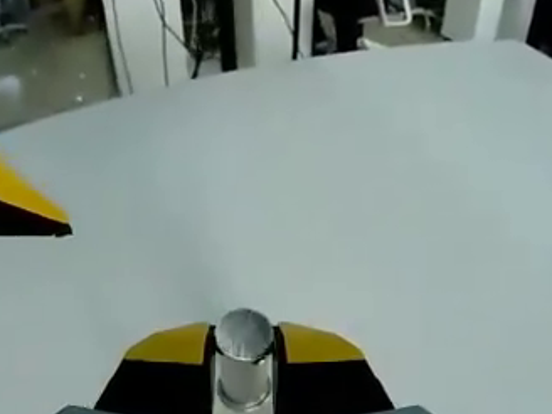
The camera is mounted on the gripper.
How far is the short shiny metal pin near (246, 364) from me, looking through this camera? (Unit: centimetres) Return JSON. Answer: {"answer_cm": 11.0}
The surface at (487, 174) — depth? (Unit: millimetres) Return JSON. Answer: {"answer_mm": 308}
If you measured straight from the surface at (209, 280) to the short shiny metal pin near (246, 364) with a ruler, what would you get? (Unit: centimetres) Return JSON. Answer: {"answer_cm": 11.6}
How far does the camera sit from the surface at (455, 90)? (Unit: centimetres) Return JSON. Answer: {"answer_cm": 43.1}
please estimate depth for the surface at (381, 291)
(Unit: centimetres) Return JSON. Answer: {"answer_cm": 22.1}
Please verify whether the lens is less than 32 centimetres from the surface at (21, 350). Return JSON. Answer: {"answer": true}
